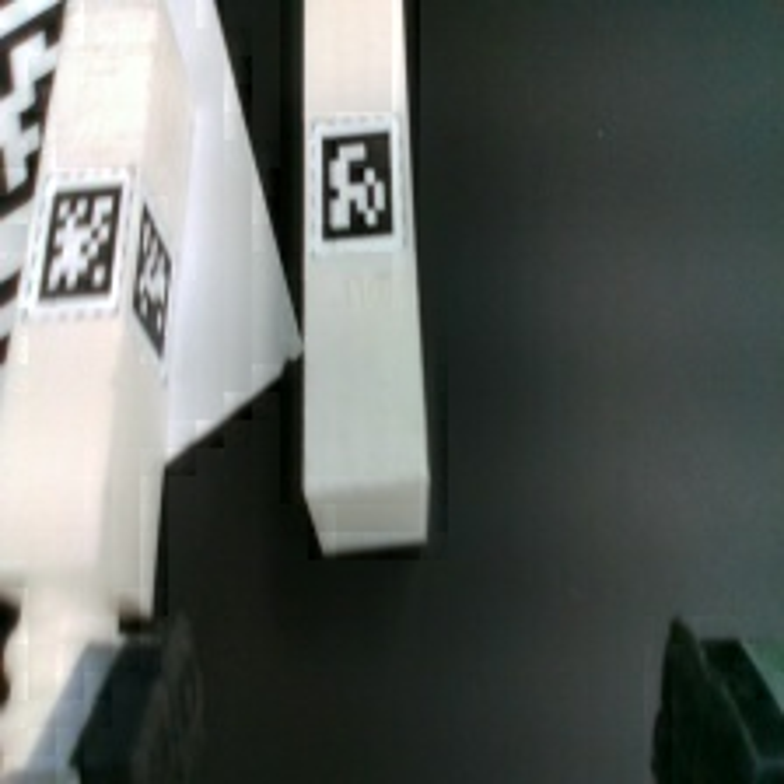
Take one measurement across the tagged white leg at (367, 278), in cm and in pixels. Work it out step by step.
Real size ≈ 2.9 cm
Endpoints: (306, 278), (414, 278)
Size in the image = 414 − 306 = 108 px
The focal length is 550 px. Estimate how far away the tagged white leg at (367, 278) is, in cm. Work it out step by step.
Depth = focal length × real size ÷ size in the image = 550 × 2.9 ÷ 108 = 14.8 cm
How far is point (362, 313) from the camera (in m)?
0.146
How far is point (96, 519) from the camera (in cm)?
13.2
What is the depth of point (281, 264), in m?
0.184
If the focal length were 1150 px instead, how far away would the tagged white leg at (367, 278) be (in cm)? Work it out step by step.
Depth = focal length × real size ÷ size in the image = 1150 × 2.9 ÷ 108 = 30.9 cm
